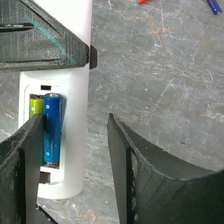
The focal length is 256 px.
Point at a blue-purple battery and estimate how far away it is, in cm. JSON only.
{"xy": [210, 0], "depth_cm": 37.3}
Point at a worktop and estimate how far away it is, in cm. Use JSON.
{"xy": [184, 81], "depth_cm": 35.9}
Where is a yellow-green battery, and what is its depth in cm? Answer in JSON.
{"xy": [36, 107], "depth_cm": 15.3}
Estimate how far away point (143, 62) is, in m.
0.37
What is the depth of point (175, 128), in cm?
34.6
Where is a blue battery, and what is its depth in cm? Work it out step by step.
Position in the image: (53, 127)
Opposite edges: (52, 94), (52, 166)
Span in the image = 166 - 94 = 72 px
Physical span ~ 4.3 cm
Distance from the camera = focal length * physical span / span in the image = 256 * 4.3 / 72 = 15.3 cm
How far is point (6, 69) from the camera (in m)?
0.14
